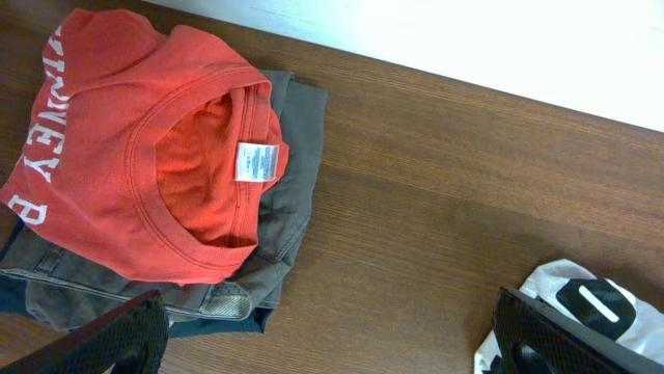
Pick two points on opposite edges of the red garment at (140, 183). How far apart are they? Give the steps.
Real size: about 22.2 cm
Edge pixels: (114, 269), (189, 27)
Size in the image = sqrt((189 - 114)^2 + (269 - 27)^2) = 253 px
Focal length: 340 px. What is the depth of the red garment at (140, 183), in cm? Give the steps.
Depth = focal length * real size / size in the image = 340 * 22.2 / 253 = 29.8 cm
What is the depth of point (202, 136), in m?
0.299
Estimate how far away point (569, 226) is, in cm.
40.5
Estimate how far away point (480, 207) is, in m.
0.403
